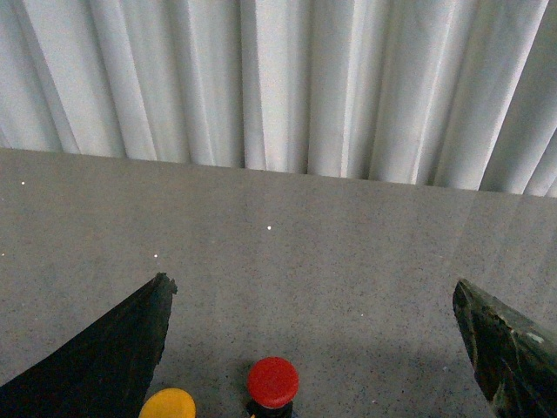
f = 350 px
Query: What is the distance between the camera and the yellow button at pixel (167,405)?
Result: I'd estimate 24 cm.
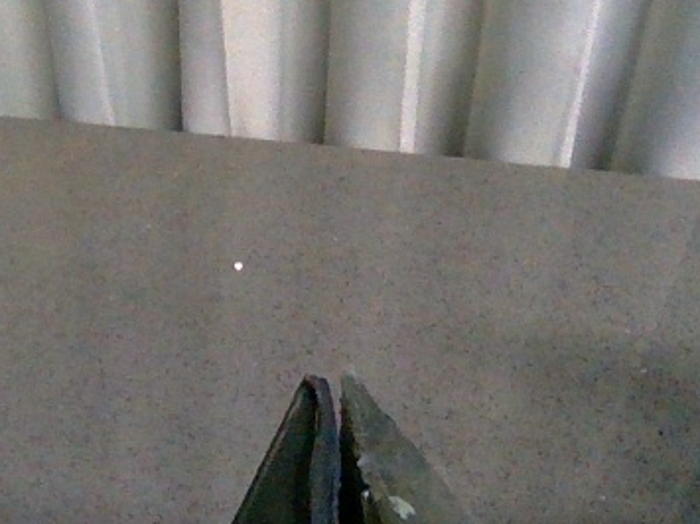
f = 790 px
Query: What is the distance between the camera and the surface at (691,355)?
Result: I'd estimate 50 cm.
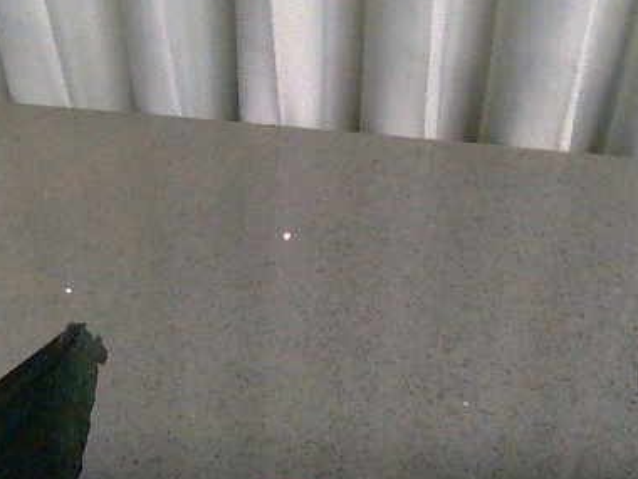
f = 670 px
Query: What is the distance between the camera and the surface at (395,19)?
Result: I'd estimate 62 cm.
